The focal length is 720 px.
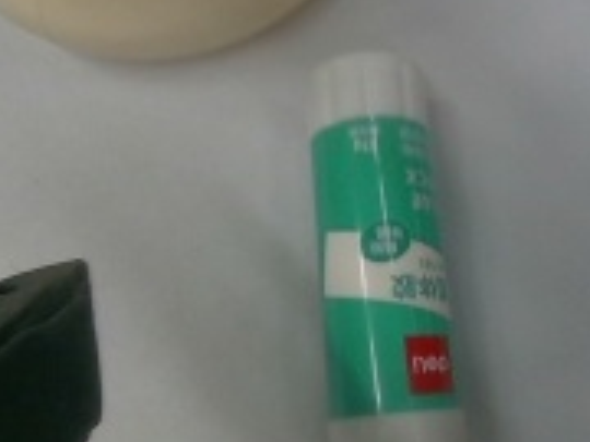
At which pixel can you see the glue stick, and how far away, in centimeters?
(388,302), 12.7 centimeters

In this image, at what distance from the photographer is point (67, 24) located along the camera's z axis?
0.503 feet

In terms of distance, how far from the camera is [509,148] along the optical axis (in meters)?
0.158

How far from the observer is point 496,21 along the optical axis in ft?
0.547

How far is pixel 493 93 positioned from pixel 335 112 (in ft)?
0.145

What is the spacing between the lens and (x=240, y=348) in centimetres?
15.2

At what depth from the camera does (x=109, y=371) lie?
15.4cm

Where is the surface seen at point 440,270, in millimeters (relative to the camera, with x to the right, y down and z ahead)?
(28, 9, 133)

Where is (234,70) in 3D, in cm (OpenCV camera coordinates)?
(-1.4, -3.5, 17.1)

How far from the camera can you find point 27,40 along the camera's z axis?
0.179 m

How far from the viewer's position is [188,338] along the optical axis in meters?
0.154

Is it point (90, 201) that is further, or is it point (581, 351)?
point (90, 201)

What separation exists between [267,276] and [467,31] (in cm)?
7.5

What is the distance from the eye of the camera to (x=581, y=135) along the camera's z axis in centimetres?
15.6

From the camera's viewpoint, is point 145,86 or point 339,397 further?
point 145,86

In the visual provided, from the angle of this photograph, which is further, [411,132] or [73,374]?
[411,132]

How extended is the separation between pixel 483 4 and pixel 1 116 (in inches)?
4.57

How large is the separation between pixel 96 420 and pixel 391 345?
0.175 ft
